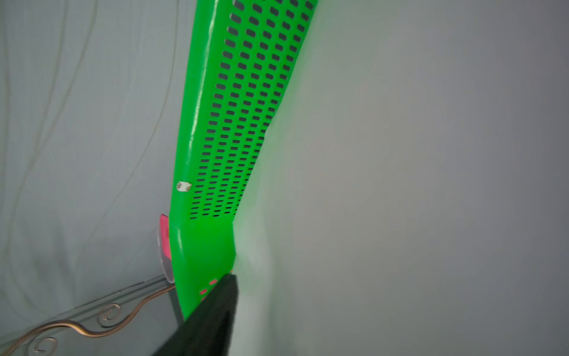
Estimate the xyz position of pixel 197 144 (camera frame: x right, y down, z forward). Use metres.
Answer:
(-0.083, -0.026, 0.185)

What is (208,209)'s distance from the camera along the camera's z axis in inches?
9.59

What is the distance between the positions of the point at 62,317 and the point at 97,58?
27.85 inches

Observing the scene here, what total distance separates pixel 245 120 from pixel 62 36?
24.7 centimetres

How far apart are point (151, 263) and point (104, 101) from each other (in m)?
0.563

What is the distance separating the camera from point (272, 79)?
0.613ft

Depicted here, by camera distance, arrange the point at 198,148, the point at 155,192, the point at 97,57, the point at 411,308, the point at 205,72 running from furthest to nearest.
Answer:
the point at 155,192, the point at 97,57, the point at 198,148, the point at 205,72, the point at 411,308

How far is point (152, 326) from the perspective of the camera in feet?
0.204

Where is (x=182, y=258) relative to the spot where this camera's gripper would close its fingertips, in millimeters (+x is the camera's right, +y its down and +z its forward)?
(-125, 38, 135)

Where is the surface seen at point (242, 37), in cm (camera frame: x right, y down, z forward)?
(-3.4, -9.9, 15.3)

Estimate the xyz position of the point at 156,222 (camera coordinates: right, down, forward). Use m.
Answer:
(-0.364, 0.124, 0.557)

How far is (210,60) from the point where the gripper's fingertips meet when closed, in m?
0.156

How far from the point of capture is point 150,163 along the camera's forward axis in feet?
1.361

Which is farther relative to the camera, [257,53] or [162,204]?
[162,204]

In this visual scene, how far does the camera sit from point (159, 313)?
25.37 inches

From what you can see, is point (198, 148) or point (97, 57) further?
point (97, 57)

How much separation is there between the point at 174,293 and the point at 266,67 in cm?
78.0

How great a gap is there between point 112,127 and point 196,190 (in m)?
0.238

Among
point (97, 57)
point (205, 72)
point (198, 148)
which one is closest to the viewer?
point (205, 72)

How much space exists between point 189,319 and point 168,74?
0.343 m

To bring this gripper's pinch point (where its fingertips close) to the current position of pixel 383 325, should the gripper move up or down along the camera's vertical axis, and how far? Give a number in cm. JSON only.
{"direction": "down", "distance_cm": 5.8}

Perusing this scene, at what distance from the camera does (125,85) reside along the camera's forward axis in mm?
296

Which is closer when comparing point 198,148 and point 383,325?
point 383,325

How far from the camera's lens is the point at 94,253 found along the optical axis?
497 millimetres

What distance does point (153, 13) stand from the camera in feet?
0.850

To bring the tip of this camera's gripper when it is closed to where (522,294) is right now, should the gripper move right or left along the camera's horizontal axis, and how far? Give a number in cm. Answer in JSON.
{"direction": "right", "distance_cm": 12.0}

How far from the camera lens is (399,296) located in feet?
0.263
